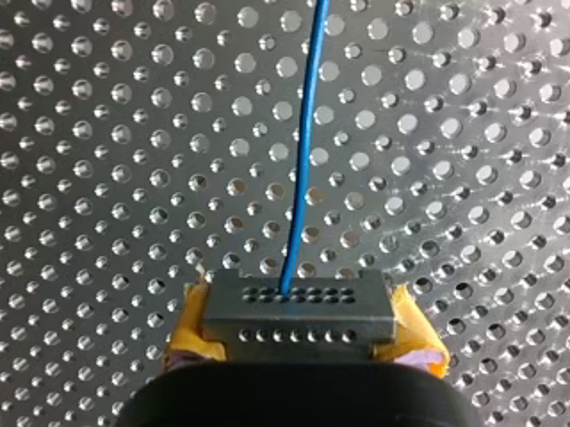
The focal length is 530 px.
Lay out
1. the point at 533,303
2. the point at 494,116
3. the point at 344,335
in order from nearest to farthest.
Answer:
1. the point at 344,335
2. the point at 494,116
3. the point at 533,303

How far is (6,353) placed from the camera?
313 millimetres

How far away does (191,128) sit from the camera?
0.268 meters

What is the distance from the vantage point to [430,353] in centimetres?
11.1

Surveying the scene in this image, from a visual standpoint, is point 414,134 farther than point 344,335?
Yes

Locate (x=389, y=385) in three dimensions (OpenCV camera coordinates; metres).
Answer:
(0.015, 0.025, 0.078)

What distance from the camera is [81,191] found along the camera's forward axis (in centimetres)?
28.3

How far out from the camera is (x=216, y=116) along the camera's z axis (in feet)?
0.868

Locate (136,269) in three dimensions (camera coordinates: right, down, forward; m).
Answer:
(-0.081, 0.031, 0.292)

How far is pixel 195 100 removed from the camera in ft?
0.871

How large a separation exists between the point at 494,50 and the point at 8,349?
30.6 cm

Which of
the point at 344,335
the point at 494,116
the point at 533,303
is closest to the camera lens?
the point at 344,335

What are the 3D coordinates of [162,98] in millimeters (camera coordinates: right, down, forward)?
(-60, -57, 268)

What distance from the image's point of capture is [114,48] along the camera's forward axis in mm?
263

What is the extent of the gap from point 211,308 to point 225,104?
0.164 metres

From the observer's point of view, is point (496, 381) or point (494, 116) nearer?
point (494, 116)

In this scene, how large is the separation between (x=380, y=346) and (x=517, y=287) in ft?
0.601

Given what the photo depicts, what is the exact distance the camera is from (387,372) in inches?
3.16

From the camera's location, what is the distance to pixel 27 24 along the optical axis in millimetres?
264

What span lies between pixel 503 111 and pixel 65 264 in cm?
23.8

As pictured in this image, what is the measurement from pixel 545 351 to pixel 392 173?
0.124 meters

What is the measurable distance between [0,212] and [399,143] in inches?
8.39

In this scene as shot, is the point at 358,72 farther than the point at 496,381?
No
